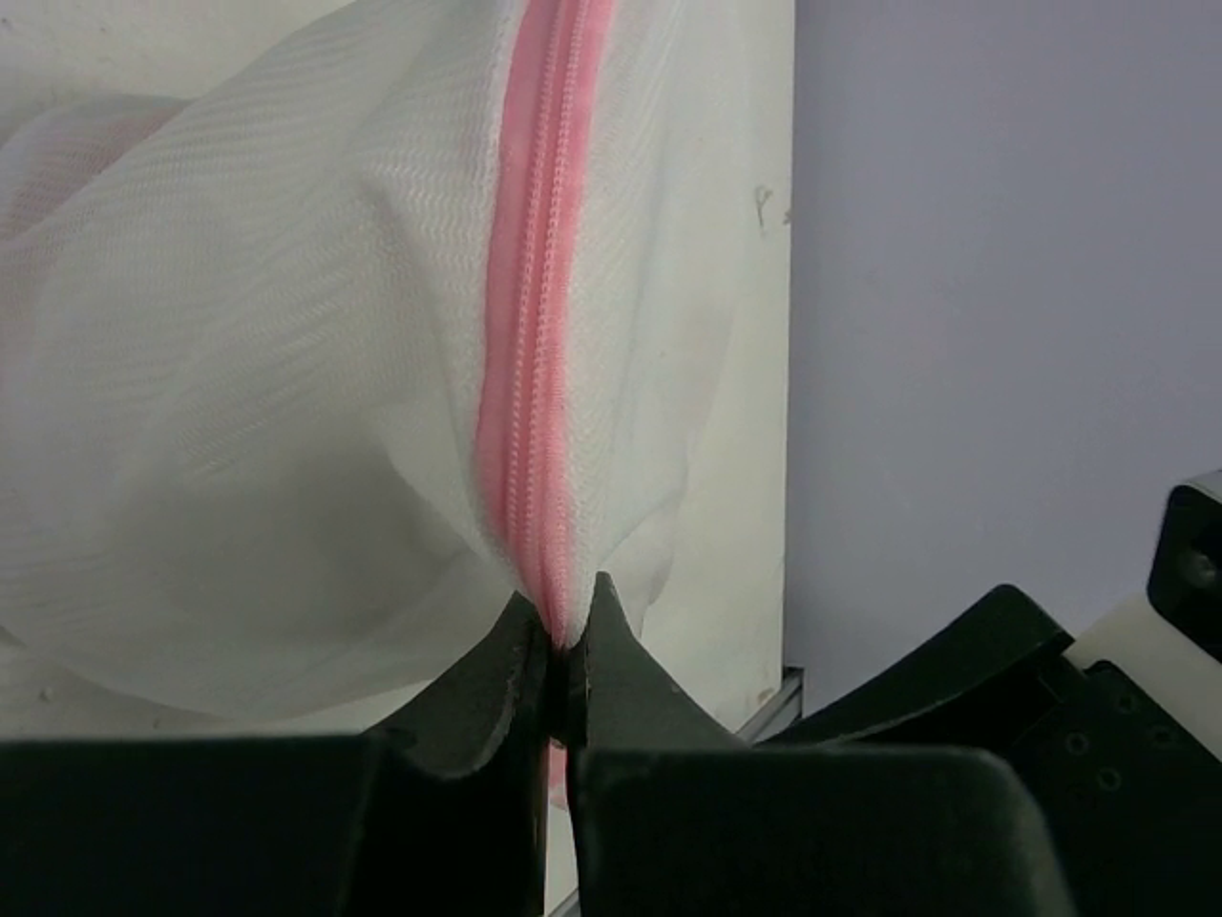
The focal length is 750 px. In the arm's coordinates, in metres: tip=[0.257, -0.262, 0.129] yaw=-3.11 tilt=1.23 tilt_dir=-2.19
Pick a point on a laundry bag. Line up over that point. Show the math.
Laundry bag: pixel (468, 272)
Where the gripper would land: (210, 550)
Offset right in the picture ≈ -0.045 m, after correcting for the viewing angle (in raw pixels, the point is right of the landing spot)
Offset up in the picture ≈ 0.050 m
Picture right, in the arm's axes = (cos(yaw), sin(yaw)) = (cos(-3.11), sin(-3.11)) = (-1.000, -0.032)
Picture up, in the arm's axes = (-sin(yaw), cos(yaw)) = (0.032, -1.000)
Move = offset right × picture right + offset up × picture up = -0.045 × (-1.000, -0.032) + 0.050 × (0.032, -1.000) = (0.047, -0.049) m
Target = tip + move = (0.257, -0.262) + (0.047, -0.049) = (0.304, -0.311) m
Length of the move = √(0.047² + (-0.049)²) = 0.068 m
Lined up before the move (within 0.02 m)? 0.068 ≥ 0.02, so no
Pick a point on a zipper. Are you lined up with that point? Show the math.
Zipper: pixel (562, 37)
Where the gripper would land: (210, 550)
Offset right in the picture ≈ -0.038 m, after correcting for the viewing angle (in raw pixels, the point is right of the landing spot)
Offset up in the picture ≈ 0.084 m
Picture right, in the arm's axes = (cos(yaw), sin(yaw)) = (cos(-3.11), sin(-3.11)) = (-1.000, -0.032)
Picture up, in the arm's axes = (-sin(yaw), cos(yaw)) = (0.032, -1.000)
Move = offset right × picture right + offset up × picture up = -0.038 × (-1.000, -0.032) + 0.084 × (0.032, -1.000) = (0.041, -0.083) m
Target = tip + move = (0.257, -0.262) + (0.041, -0.083) = (0.298, -0.345) m
Length of the move = √(0.041² + (-0.083)²) = 0.093 m
Lined up (within 0.02 m)? 0.093 ≥ 0.02, so no
